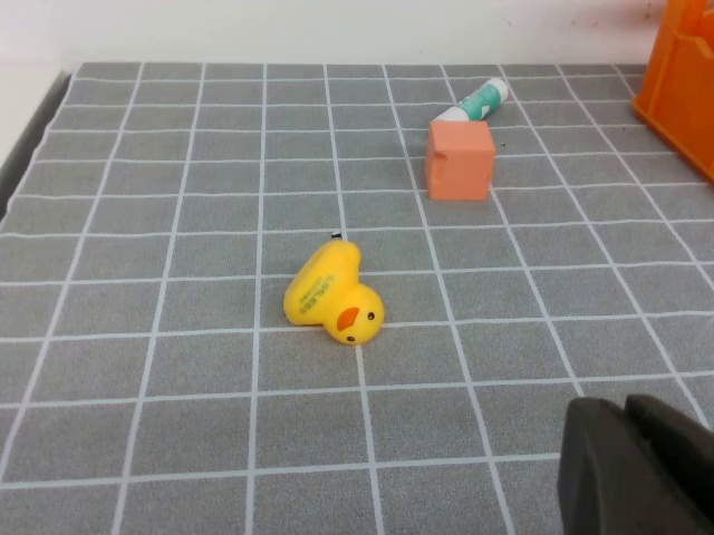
Q: Guess how far the spot at pixel (x=646, y=219) is from the lens. Round it.
A: 42 cm
Q: What is the direct line distance between the spot at pixel (x=138, y=446) and the spot at pixel (x=646, y=219)? Round it.
A: 32 cm
Q: how far away is the spot at pixel (x=427, y=283) from the camera in this shot
Round it.
A: 37 cm
Q: Range to the spot at pixel (x=92, y=182)? Round it.
A: 44 cm
Q: Is the spot at pixel (x=245, y=59) more than 120 cm from where the picture was taken? Return a boolean.
A: False
